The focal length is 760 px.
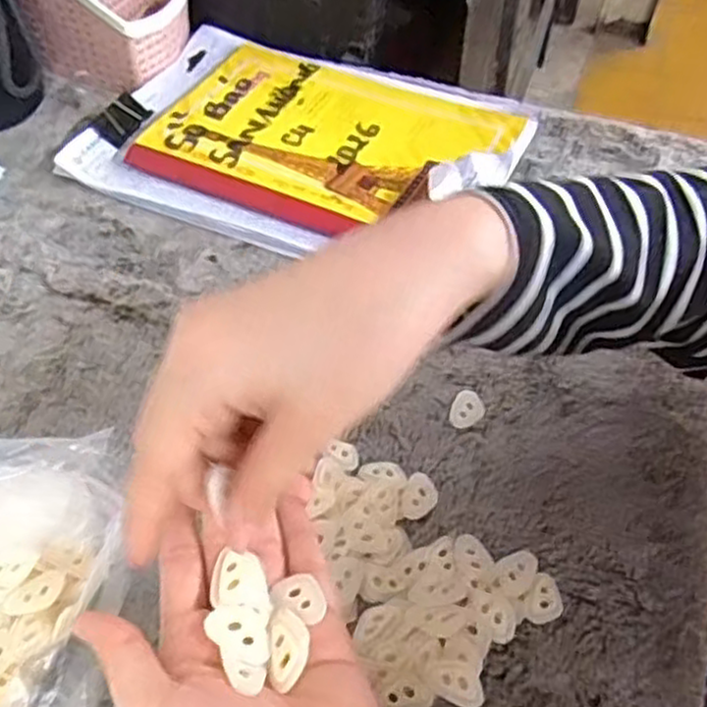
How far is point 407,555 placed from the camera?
1.183ft

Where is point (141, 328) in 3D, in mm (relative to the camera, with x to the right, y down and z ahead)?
(-127, -15, 451)

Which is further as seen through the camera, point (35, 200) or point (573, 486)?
point (35, 200)

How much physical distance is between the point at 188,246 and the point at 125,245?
4.2 centimetres

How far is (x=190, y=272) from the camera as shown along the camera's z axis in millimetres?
481

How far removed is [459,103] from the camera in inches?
23.11

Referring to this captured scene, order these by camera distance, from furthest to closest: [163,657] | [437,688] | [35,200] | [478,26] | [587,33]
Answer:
[587,33] → [478,26] → [35,200] → [437,688] → [163,657]

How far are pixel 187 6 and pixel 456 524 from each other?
19.41 inches

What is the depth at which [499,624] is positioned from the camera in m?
0.33

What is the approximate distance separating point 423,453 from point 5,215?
13.04 inches

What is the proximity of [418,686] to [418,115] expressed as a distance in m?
0.41

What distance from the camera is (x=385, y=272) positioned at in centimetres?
24.5

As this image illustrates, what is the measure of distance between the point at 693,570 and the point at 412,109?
0.38 m

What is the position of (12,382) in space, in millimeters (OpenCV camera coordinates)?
(-194, 17, 424)

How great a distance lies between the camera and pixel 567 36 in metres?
2.10

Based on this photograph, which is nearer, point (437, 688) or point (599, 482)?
point (437, 688)

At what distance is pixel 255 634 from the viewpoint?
0.893 feet

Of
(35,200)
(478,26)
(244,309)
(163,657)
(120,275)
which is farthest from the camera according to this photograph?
(478,26)

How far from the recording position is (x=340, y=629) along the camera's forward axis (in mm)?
274

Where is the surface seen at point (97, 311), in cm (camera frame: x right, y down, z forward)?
(-15.6, -2.5, 45.8)

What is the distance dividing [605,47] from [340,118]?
6.247 ft

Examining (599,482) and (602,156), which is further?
(602,156)

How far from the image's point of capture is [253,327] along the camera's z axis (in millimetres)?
235
